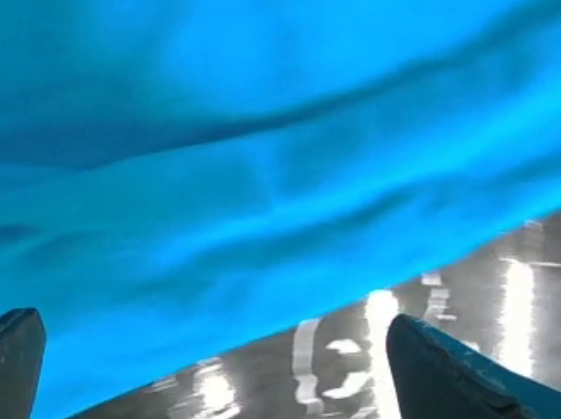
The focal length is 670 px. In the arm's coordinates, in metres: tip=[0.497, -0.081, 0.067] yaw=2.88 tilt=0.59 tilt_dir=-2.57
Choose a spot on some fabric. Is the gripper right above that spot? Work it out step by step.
Fabric: at (176, 91)
Going straight down, the gripper lands at: (145, 243)
Error right in the picture ≈ 0.009 m
Error up in the picture ≈ 0.043 m
Picture right, in the arm's axes = (cos(yaw), sin(yaw)) = (cos(2.88), sin(2.88)) = (-0.966, 0.259)
Picture up, in the arm's axes = (-sin(yaw), cos(yaw)) = (-0.259, -0.966)
Move = error right · picture right + error up · picture up = 0.009 · (-0.966, 0.259) + 0.043 · (-0.259, -0.966) = (-0.020, -0.039) m
Goal = tip + move = (0.497, -0.081) + (-0.020, -0.039) = (0.477, -0.120) m
Distance to move = √((-0.020)² + (-0.039)²) = 0.044 m
Lined up (within 0.02 m)? 0.044 ≥ 0.02, so no
